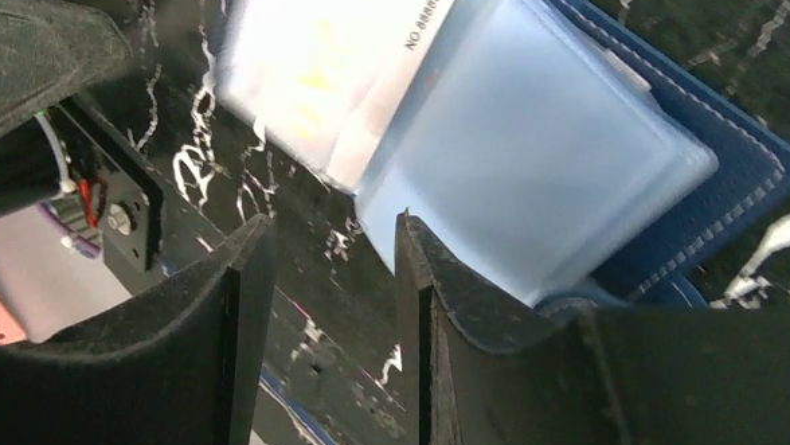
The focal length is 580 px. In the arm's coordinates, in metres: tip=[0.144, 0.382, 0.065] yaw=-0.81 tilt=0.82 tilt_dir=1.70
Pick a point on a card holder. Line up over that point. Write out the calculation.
Card holder: at (422, 63)
Where the gripper would land: (414, 178)
Gap right in the image: about 0.001 m
Gap up in the image: about 0.035 m
Image right, in the arm's axes = (cos(yaw), sin(yaw)) = (cos(-0.81), sin(-0.81)) = (0.689, -0.724)
Image up, in the arm's axes = (-sin(yaw), cos(yaw)) = (0.724, 0.689)
Move = gap right * image right + gap up * image up = 0.001 * (0.689, -0.724) + 0.035 * (0.724, 0.689) = (0.026, 0.023) m
Goal = tip + move = (0.144, 0.382) + (0.026, 0.023) = (0.170, 0.405) m
Distance to move = sqrt(0.026^2 + 0.023^2) = 0.035 m
Lined up already (within 0.02 m)? 0.035 >= 0.02, so no
